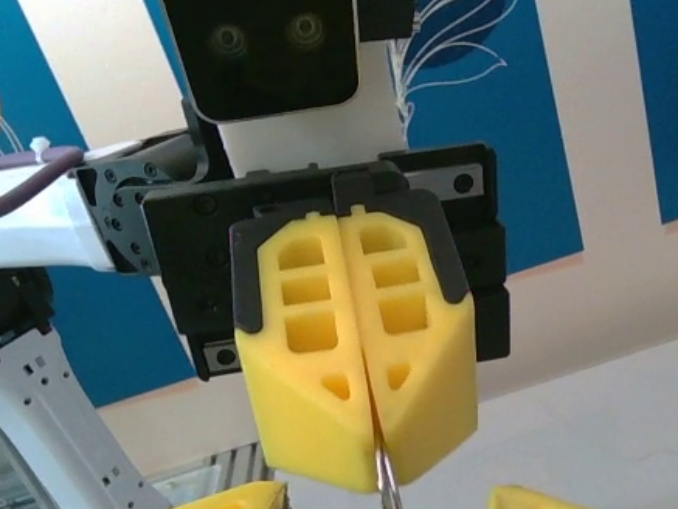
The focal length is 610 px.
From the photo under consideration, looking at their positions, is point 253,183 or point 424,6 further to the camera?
point 424,6

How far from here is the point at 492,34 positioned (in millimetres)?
702

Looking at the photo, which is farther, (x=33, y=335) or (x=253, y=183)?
(x=33, y=335)

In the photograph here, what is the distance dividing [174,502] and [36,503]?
0.260m

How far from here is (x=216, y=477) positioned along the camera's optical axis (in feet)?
2.631

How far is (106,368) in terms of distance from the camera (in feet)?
2.662

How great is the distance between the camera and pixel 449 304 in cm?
12.5

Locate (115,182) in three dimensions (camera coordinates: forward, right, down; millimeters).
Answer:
(275, -97, -31)

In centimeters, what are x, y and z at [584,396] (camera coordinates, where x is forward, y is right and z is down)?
(70.8, 29.6, 17.1)

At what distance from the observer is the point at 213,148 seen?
24.8 centimetres

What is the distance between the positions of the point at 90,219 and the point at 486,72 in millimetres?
543

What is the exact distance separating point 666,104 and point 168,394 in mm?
737

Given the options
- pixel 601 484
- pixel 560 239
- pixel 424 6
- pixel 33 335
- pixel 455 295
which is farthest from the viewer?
pixel 560 239

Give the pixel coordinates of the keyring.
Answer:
[391,508]

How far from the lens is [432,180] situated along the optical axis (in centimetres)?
18.0

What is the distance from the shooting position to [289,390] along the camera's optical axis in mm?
113

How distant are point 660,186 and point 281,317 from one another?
2.528ft

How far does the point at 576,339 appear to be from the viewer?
0.819m
